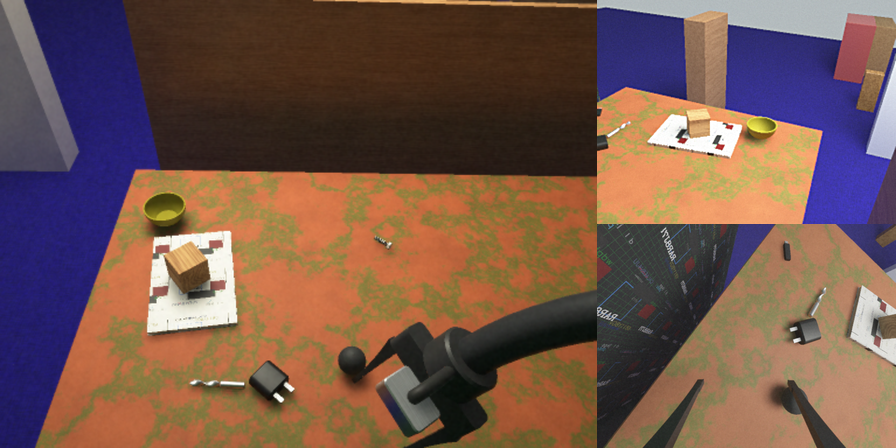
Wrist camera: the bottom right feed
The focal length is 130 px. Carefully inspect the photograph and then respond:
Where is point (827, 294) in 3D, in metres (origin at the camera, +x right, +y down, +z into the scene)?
(0.187, -0.095, 0.303)

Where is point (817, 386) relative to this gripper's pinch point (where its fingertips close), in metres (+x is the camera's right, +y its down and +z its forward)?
(0.141, 0.048, 0.112)

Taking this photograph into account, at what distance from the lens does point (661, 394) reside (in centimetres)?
18.7

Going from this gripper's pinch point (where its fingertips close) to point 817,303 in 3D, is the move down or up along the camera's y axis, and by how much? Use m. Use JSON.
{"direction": "up", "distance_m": 0.120}

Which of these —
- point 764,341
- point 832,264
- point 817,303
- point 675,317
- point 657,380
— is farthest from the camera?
point 675,317

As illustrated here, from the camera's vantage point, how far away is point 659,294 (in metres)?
0.326

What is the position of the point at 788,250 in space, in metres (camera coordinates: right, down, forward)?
(0.087, -0.180, 0.279)

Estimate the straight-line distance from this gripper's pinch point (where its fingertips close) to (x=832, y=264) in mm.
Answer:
353

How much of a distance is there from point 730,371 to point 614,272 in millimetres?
229

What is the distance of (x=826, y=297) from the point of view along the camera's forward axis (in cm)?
30.0

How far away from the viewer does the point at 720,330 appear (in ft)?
0.732

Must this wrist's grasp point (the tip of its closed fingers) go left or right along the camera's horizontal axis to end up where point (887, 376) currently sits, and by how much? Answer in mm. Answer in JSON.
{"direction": "right", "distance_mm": 344}

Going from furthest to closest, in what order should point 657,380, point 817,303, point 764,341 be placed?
point 817,303, point 764,341, point 657,380

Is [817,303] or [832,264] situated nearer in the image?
[817,303]

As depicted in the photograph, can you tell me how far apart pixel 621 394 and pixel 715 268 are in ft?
2.029

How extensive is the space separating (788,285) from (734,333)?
0.154 meters

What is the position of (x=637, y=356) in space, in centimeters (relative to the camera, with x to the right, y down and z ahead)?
(-35.0, 6.5, 42.2)

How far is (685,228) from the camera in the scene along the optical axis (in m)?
0.267

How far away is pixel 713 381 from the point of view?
209mm

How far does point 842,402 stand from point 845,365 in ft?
0.255

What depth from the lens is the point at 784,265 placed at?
0.916 ft

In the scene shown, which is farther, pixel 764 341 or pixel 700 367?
pixel 764 341

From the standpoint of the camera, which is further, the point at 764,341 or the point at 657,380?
the point at 764,341

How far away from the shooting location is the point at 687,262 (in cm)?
34.8

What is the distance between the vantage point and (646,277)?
257mm

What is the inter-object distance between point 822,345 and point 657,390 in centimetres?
30.7

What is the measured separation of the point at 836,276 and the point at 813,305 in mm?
118
